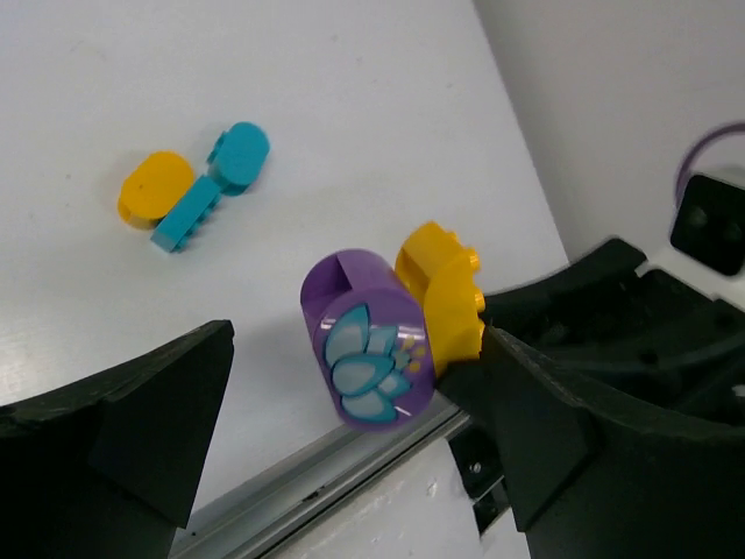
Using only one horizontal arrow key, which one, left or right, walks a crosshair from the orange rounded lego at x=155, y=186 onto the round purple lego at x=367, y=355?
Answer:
right
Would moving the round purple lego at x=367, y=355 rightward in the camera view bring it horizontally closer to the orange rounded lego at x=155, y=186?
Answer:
no
